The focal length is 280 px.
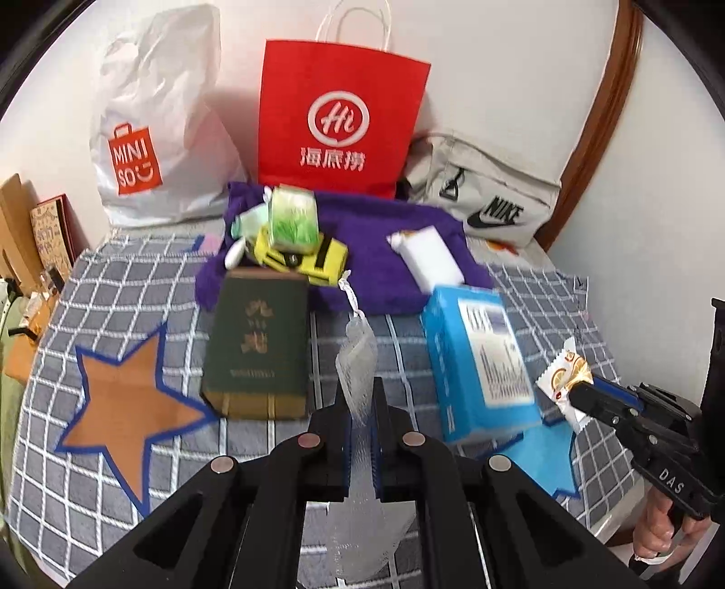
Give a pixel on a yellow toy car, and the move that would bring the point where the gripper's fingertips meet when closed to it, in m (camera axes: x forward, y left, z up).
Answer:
(303,258), offset (0.183, 0.062, 0.100)

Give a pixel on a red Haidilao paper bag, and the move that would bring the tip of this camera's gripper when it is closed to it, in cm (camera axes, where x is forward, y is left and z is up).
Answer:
[337, 118], offset (18.6, 2.8, 30.8)

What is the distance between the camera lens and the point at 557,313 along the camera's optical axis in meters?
0.403

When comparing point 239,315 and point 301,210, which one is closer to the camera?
point 239,315

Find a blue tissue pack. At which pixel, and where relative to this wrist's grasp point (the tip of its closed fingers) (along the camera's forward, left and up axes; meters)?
[476, 362], offset (0.098, -0.104, -0.007)

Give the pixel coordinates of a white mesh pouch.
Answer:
(359, 362)

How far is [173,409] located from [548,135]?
0.837 m

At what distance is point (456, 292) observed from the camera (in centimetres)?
27.9

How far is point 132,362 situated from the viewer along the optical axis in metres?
0.210

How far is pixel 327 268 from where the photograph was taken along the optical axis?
31.2cm

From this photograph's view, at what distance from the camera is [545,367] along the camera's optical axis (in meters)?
0.305

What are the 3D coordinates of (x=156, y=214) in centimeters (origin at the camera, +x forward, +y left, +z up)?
(31.2, 29.8, 14.7)

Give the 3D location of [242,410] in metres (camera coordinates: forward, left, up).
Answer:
(0.196, 0.090, -0.075)

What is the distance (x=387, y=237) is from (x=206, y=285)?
267 mm

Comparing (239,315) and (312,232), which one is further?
(312,232)

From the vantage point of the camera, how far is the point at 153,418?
18.6 cm

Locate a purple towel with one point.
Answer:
[376, 253]

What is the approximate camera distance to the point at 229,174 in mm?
340

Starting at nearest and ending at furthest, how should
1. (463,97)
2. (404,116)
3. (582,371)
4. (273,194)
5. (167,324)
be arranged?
(582,371) < (167,324) < (273,194) < (404,116) < (463,97)

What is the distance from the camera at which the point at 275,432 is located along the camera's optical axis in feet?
0.695

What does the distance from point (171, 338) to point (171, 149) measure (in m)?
0.225

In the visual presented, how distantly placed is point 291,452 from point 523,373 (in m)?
0.240

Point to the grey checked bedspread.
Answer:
[113,281]
